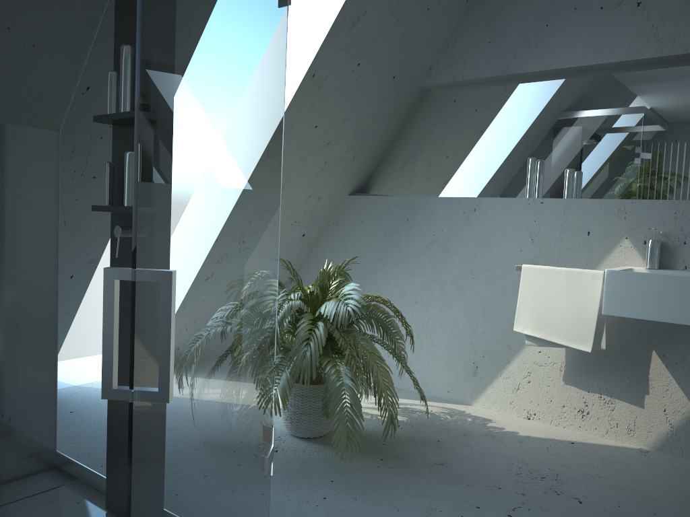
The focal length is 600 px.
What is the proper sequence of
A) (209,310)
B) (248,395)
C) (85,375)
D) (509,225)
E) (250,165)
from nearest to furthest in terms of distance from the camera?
(209,310) < (250,165) < (248,395) < (85,375) < (509,225)

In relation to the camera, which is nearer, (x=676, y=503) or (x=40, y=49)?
(x=40, y=49)

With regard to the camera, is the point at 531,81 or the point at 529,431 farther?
the point at 531,81

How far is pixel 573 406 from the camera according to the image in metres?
3.16

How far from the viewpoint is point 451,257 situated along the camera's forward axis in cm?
358

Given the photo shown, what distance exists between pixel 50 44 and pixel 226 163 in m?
1.51

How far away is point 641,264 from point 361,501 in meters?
1.79

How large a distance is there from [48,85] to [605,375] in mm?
2862

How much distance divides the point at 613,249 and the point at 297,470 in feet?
6.20

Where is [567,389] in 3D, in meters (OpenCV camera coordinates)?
(1.18, 0.70, 3.18)

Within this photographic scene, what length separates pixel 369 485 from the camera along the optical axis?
240 cm

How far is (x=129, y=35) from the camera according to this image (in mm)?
1963

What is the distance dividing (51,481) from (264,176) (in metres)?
1.73

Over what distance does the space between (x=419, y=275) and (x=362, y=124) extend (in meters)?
0.99

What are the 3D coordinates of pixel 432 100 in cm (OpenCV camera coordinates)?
(55, -100, 377)

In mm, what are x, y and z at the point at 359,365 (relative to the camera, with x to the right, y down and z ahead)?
(62, 458, 2561)

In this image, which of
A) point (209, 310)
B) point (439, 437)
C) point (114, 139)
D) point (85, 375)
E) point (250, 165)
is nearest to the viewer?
point (209, 310)

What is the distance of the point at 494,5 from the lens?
3.38 metres

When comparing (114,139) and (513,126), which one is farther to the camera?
(513,126)

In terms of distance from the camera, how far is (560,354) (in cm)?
320

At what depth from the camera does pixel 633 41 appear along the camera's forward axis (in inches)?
116

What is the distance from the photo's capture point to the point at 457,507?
7.38 ft

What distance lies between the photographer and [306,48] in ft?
9.87
